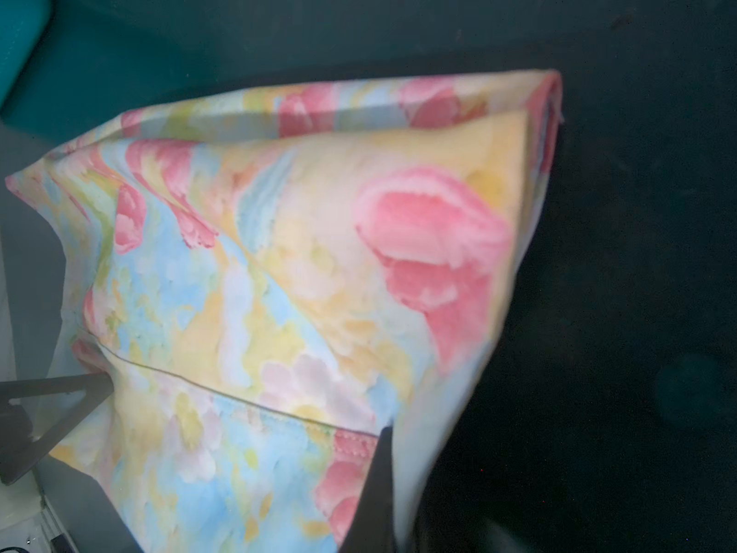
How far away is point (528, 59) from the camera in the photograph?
69 mm

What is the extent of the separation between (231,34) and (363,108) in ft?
0.30

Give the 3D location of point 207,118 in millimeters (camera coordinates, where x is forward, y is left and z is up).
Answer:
(117, 57, 53)

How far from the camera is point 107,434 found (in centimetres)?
21.3

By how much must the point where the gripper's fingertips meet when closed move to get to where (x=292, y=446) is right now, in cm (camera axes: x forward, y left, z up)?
(1.1, 3.4, -0.4)

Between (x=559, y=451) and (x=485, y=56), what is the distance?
9.5 cm

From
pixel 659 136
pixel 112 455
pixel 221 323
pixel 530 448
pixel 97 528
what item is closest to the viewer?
pixel 659 136

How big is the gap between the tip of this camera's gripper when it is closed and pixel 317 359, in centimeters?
3.5

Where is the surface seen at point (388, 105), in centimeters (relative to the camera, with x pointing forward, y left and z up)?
(7.9, -0.5, 4.1)

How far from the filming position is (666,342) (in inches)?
2.34

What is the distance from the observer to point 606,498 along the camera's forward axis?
0.226ft

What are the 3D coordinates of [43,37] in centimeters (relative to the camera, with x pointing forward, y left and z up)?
(29.0, 27.2, 19.0)

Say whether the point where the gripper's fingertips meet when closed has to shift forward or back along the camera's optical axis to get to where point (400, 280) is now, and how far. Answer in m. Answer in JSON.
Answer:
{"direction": "back", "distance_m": 0.025}

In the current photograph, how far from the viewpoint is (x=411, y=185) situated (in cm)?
6.2

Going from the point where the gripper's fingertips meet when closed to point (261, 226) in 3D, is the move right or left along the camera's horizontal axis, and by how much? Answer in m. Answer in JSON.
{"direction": "left", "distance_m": 0.037}

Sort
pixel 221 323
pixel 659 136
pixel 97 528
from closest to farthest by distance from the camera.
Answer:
pixel 659 136, pixel 221 323, pixel 97 528

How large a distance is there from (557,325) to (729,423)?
3.5cm

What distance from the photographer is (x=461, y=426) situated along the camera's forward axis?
9.0cm

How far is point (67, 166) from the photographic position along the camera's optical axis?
0.563 ft

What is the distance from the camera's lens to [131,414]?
0.17 m

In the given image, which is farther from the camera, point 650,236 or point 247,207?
point 247,207

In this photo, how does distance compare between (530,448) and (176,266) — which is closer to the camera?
(530,448)

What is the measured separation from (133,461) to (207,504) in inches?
2.73

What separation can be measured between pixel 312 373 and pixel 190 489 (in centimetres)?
9.3

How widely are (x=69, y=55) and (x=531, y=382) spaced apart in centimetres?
37.2

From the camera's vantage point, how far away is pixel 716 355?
0.06 meters
